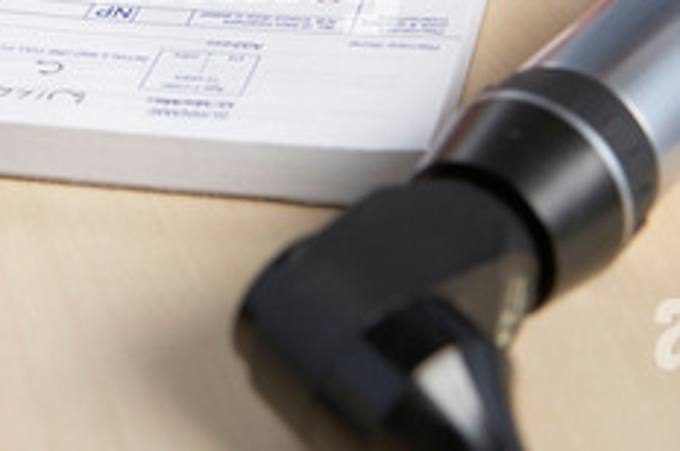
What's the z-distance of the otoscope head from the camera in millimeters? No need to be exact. 304 mm
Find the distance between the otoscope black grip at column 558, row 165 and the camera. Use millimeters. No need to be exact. 327 mm
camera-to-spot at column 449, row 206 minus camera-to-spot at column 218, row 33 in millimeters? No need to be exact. -76 mm
